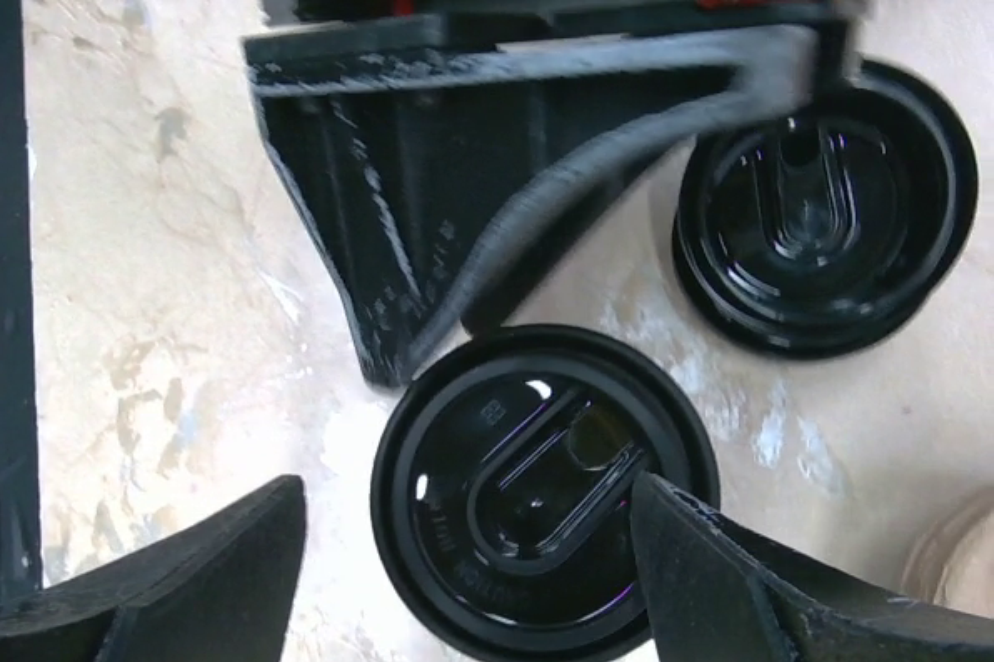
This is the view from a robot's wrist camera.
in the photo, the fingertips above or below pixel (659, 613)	Above
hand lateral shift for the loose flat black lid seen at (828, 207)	Right: 4.9 inches
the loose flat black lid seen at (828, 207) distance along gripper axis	4.6 inches
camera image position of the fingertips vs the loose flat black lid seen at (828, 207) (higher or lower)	Lower
